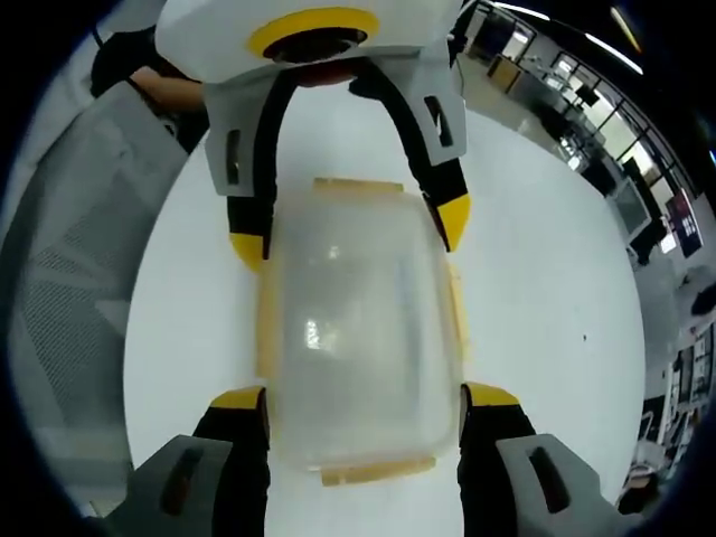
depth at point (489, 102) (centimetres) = 211.2
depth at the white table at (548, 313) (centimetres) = 23.8
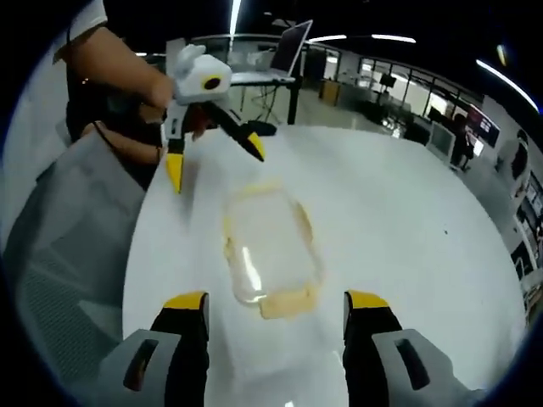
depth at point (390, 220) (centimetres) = 27.8
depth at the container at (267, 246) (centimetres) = 22.6
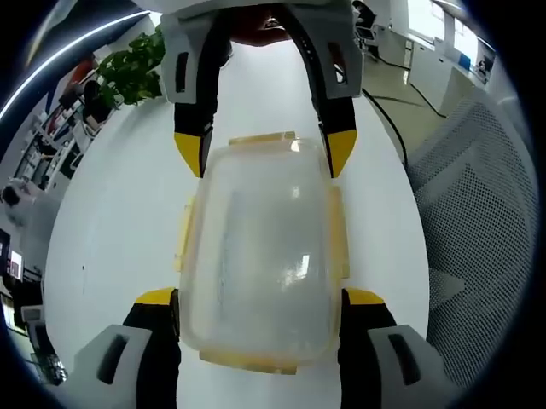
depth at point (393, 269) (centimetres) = 14.5
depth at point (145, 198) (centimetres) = 26.3
